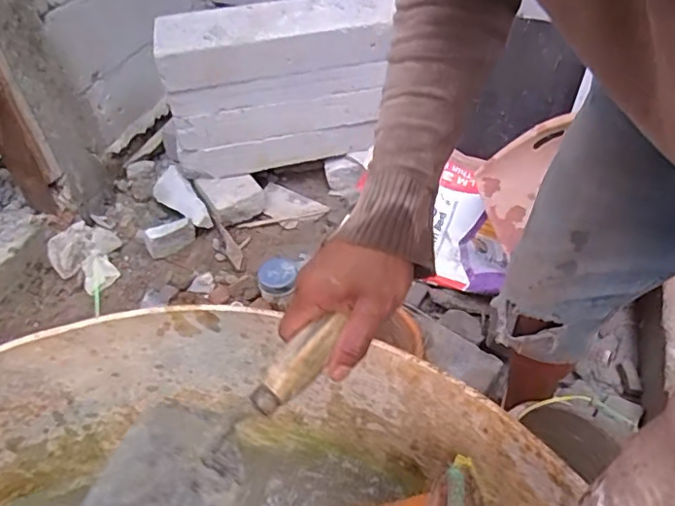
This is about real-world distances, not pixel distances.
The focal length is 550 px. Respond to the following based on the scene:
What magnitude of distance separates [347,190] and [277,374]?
3.829 ft

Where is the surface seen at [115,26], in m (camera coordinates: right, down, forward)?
(-0.545, -0.557, 1.382)

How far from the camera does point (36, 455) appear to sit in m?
0.786

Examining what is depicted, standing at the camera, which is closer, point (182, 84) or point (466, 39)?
point (466, 39)

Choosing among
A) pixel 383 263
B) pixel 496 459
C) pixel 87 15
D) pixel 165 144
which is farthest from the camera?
pixel 165 144

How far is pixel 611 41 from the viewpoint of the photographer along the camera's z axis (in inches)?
11.34

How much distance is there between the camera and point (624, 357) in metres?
1.174

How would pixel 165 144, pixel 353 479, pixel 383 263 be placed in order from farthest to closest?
pixel 165 144 > pixel 353 479 > pixel 383 263

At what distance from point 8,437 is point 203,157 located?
82.6cm

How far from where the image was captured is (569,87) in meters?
1.375

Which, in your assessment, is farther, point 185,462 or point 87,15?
point 87,15

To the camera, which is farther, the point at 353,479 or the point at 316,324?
the point at 353,479

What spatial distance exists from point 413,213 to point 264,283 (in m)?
0.880

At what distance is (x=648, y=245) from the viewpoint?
1.928ft

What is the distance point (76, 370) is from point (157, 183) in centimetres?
83.0

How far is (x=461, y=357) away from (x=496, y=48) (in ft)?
2.584

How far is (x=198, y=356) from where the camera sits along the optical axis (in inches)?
28.24

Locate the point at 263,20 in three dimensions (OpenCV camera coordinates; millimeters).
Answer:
(-166, -529, 1264)

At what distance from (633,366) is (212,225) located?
1044 mm

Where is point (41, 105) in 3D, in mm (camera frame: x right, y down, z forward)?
(-635, -318, 1219)

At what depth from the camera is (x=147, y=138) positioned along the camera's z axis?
1.578 m

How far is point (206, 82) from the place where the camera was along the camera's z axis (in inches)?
50.36

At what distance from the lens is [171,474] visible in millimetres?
387
